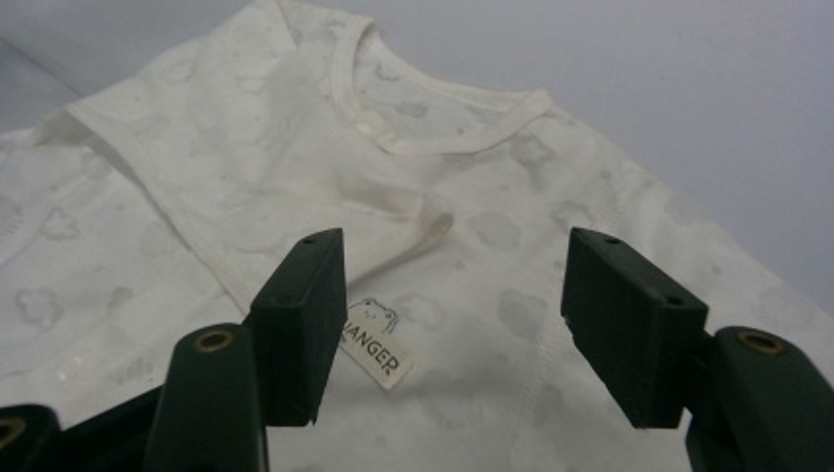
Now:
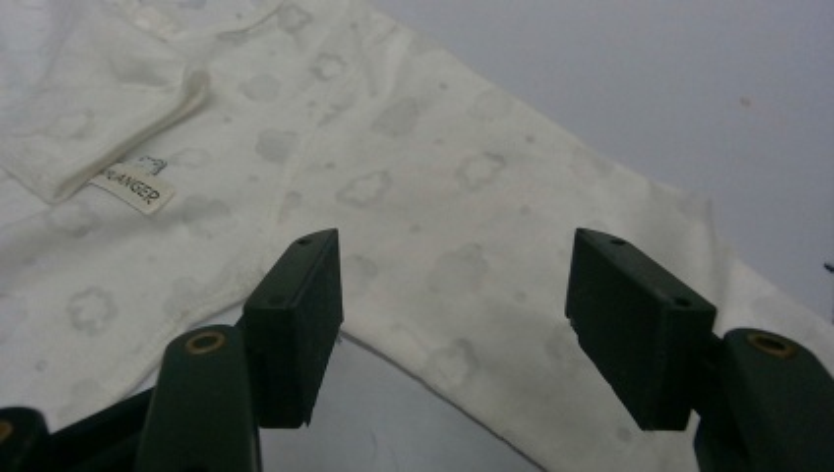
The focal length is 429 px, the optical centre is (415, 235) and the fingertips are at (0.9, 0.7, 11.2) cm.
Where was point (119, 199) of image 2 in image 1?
[354, 362]
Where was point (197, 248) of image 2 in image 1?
[436, 441]
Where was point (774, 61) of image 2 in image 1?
out of view
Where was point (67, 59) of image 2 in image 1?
[292, 164]
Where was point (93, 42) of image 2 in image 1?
[323, 151]
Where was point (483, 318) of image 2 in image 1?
out of view
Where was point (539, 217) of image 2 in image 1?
out of view
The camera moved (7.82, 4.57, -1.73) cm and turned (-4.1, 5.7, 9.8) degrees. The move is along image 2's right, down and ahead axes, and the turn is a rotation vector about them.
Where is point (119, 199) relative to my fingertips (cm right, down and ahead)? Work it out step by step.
Match in image 1: (354, 362)
Lens distortion: small
With the camera's turn undone = (354, 362) rotated by (4.1, -5.7, -9.8) degrees = (332, 343)
Parallax in x = 332 - 119 = 213 px
Pixels from centre = 332 - 415 = -83 px
Depth = (focal length × move right - pixels from centre × move ahead) / parallax = (429 × 7.82 - (-83) × (-1.73)) / 213 = (3354.78 - 143.59) / 213 = 3211.19 / 213 = 15.1 cm
Right of the camera ≈ -10.6 cm
Down from the camera ≈ -1.3 cm
From the fingertips = (right, down, depth) - fingertips = (-10.6, -1.3, 15.1) - (0.9, 0.7, 11.2) = (-11.5, -2.0, 3.9) cm
Would closing now pinch that exact spot? no
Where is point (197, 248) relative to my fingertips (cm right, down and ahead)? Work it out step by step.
Match in image 1: (436, 441)
Lens distortion: small
With the camera's turn undone = (436, 441) rotated by (4.1, -5.7, -9.8) degrees = (425, 401)
Parallax in x = 425 - 197 = 228 px
Pixels from centre = 425 - 415 = 10 px
Depth = (focal length × move right - pixels from centre × move ahead) / parallax = (429 × 7.82 - 10 × (-1.73)) / 228 = (3354.78 - (-17.3)) / 228 = 3372.08 / 228 = 14.8 cm
Right of the camera = (x - centre x) × depth / focal length = (197 - 415) × 14.8 / 429 = -7.5 cm
Down from the camera = (y - centre y) × depth / focal length = (248 - 235) × 14.8 / 429 = 0.4 cm
From the fingertips = (right, down, depth) - fingertips = (-7.5, 0.4, 14.8) - (0.9, 0.7, 11.2) = (-8.4, -0.3, 3.6) cm
Would closing now pinch that exact spot? no
